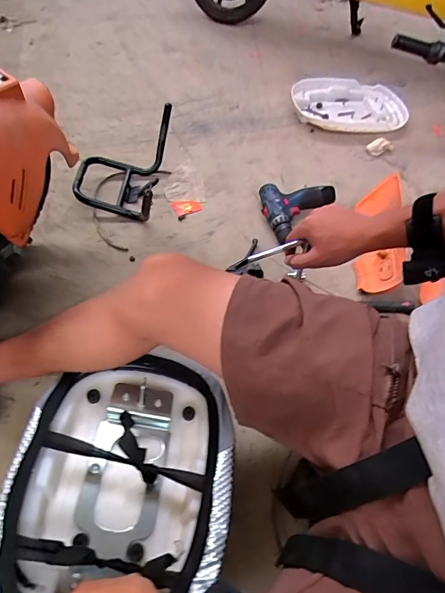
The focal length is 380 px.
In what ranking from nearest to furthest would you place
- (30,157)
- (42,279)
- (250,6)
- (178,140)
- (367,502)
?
(367,502) → (30,157) → (42,279) → (178,140) → (250,6)

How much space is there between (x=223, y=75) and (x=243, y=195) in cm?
74.8

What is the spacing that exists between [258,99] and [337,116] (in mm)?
282

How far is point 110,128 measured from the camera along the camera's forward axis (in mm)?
1201

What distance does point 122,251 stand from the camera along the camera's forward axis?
34.12 inches

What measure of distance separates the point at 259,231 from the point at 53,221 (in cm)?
49.9

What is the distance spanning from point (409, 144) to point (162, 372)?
1117 millimetres

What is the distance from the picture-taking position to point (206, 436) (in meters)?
0.56

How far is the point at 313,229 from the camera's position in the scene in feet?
1.74

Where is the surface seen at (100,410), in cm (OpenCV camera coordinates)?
(-18.2, 16.7, 54.7)

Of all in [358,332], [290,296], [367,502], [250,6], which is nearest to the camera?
[367,502]

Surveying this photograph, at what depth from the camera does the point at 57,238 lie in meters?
0.88

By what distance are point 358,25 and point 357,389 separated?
6.517 feet

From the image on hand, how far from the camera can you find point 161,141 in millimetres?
996

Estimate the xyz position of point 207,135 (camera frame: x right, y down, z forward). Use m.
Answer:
(-0.051, -0.504, 1.215)

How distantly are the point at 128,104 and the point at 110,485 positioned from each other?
1.20 m

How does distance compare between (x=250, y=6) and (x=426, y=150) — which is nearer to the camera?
(x=426, y=150)

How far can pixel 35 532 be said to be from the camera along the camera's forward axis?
0.42 meters

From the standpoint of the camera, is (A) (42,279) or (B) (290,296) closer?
(B) (290,296)

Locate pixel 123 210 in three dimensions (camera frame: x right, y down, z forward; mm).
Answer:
(-245, -211, 931)

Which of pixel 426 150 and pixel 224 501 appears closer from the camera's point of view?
pixel 224 501

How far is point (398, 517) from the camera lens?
12.27 inches

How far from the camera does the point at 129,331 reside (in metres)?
0.49
